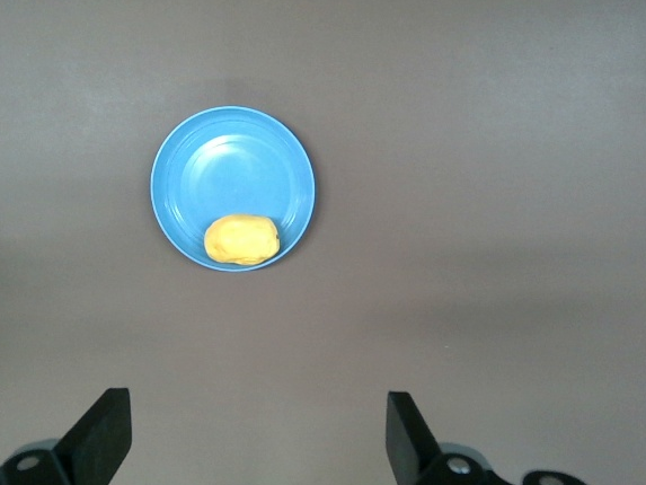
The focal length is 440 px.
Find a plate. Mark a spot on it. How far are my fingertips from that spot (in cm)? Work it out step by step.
Where the fingertips would meet: at (262, 399), depth ≈ 16.4 cm
Plate: at (229, 160), depth ≈ 54.5 cm
Ahead = object depth - fingertip depth = 54.5 - 16.4 = 38.1 cm
Right of the fingertips ≈ -6.7 cm
Down from the fingertips ≈ -16.0 cm
Total distance = sqrt(ahead^2 + right^2 + down^2) = sqrt(38.1^2 + (-6.7)^2 + (-16.0)^2) = 41.9 cm
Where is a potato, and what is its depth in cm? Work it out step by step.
Pixel: (245, 239)
Edges: (204, 239), (279, 239)
Size in pixels = 279 - 204 = 75 px
Actual size ≈ 8.9 cm
Distance = focal length * actual size / size in pixels = 440 * 8.9 / 75 = 52.2 cm
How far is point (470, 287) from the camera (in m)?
0.56
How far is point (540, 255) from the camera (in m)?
0.55
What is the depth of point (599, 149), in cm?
52.9
